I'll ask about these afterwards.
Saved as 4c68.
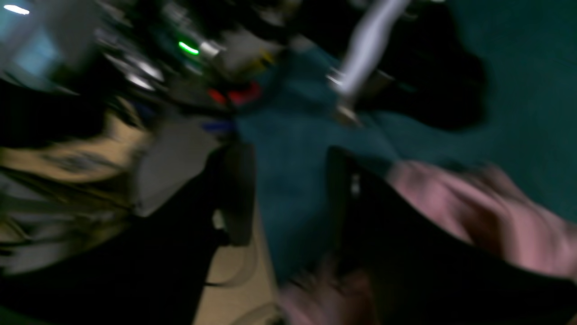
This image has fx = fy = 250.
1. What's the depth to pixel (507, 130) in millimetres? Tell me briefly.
It's 209 millimetres away.
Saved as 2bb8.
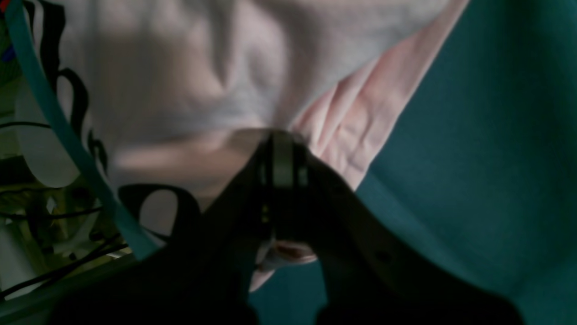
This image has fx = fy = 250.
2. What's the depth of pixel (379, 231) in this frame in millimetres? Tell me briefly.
64 millimetres.
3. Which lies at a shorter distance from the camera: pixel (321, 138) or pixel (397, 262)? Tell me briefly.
Pretty sure it's pixel (397, 262).
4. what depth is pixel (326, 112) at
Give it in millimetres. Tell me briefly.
Approximately 112 millimetres.
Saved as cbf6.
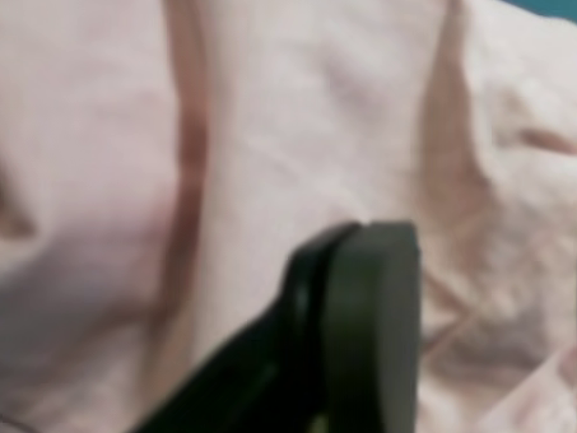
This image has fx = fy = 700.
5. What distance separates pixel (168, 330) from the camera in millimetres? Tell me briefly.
154 millimetres.
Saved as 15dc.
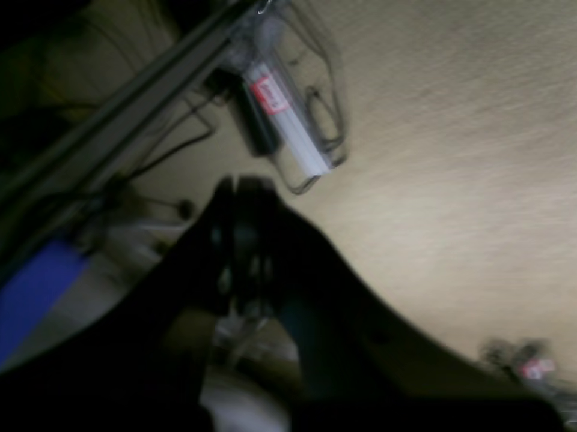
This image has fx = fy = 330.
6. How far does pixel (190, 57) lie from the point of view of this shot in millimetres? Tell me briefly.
About 414 millimetres from the camera.
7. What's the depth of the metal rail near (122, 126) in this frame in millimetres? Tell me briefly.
Maybe 336 millimetres.
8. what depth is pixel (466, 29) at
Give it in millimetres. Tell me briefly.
Estimated at 532 millimetres.
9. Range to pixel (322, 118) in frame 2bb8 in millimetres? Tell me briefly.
113 millimetres.
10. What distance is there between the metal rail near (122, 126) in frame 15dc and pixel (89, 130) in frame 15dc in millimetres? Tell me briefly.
Close to 34 millimetres.
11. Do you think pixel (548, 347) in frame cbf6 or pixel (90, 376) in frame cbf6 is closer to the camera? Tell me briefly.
Pixel (548, 347) in frame cbf6 is in front.
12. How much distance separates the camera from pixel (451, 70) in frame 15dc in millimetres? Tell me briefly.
Looks like 572 millimetres.
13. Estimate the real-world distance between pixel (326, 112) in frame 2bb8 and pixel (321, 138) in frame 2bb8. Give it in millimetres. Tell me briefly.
About 12 millimetres apart.
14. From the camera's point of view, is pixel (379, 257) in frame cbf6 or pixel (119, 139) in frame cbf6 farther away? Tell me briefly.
Pixel (119, 139) in frame cbf6 is further.
